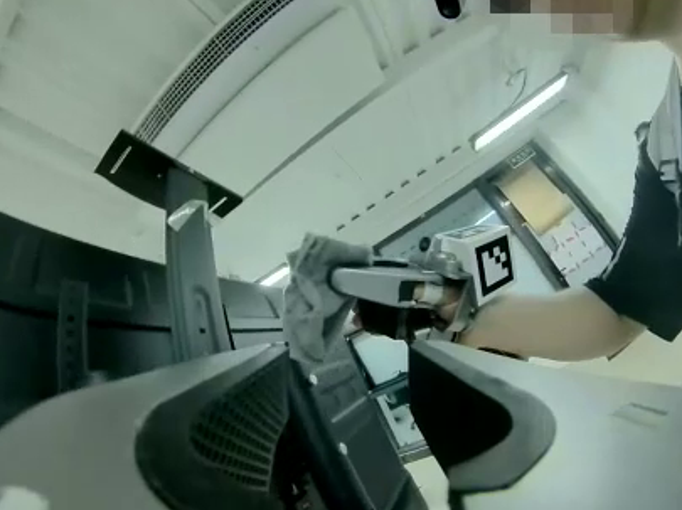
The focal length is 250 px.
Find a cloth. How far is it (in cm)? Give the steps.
Position in the image: (312, 303)
Edge pixels: (287, 286), (348, 310)
Span in the image = √((348 - 287)² + (310 - 286)²) = 66 px
Real span ≈ 6.0 cm
Distance = focal length × real span / span in the image = 250 × 6.0 / 66 = 22.7 cm
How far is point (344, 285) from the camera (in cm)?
22.5
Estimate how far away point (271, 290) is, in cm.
61.4
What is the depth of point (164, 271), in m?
0.37
